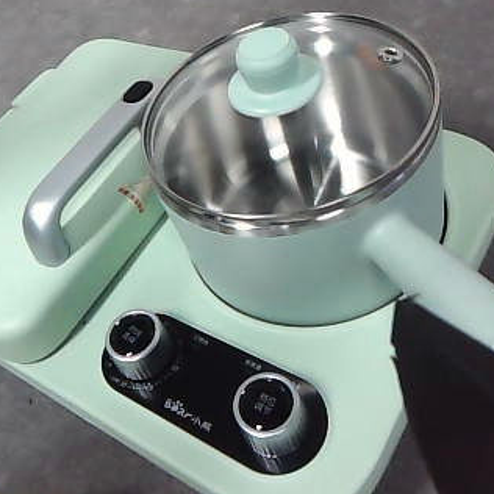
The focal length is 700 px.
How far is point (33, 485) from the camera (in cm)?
41.9
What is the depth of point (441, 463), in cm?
10.4
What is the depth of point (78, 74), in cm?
54.8
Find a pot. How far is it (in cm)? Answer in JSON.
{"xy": [291, 138], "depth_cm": 35.2}
